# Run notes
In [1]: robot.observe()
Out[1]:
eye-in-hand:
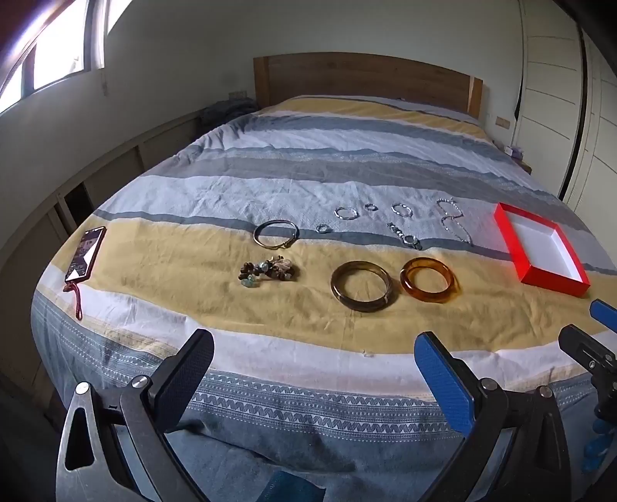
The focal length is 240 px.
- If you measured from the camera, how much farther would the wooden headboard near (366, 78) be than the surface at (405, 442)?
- 1225mm
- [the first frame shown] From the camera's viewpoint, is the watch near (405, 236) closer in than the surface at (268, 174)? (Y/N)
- Y
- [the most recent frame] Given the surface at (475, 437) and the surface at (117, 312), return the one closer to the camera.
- the surface at (475, 437)
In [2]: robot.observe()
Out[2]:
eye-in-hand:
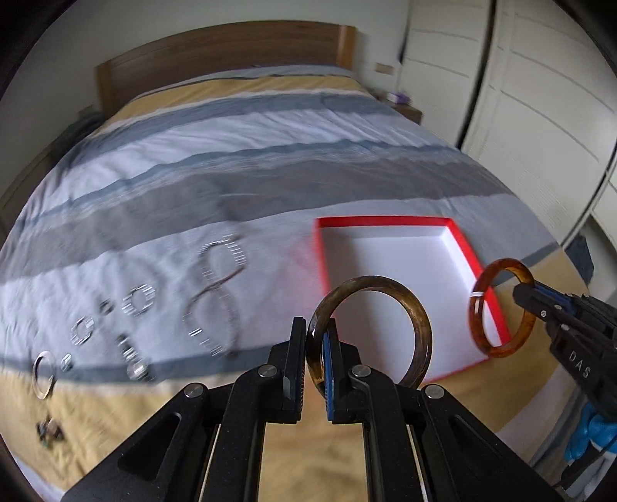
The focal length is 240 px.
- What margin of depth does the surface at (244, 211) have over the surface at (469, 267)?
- 74mm
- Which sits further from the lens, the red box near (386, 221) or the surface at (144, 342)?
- the red box near (386, 221)
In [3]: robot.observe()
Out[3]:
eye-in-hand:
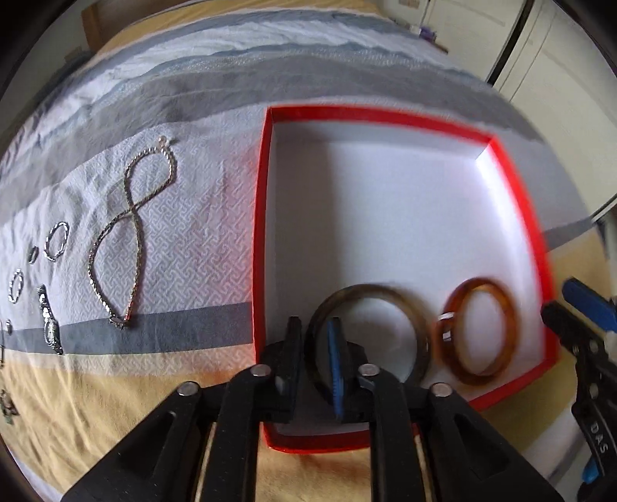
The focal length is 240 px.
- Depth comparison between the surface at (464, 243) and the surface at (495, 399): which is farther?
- the surface at (464, 243)
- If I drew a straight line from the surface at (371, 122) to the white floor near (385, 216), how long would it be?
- 76mm
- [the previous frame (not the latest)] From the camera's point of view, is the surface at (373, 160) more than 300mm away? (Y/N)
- Y
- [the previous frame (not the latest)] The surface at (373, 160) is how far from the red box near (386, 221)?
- 249mm
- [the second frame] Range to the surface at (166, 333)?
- 211mm
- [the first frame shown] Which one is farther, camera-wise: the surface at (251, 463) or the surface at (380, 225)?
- the surface at (380, 225)
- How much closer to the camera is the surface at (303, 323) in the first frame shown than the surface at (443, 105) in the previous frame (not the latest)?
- 944mm
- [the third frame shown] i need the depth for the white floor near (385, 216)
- 158mm
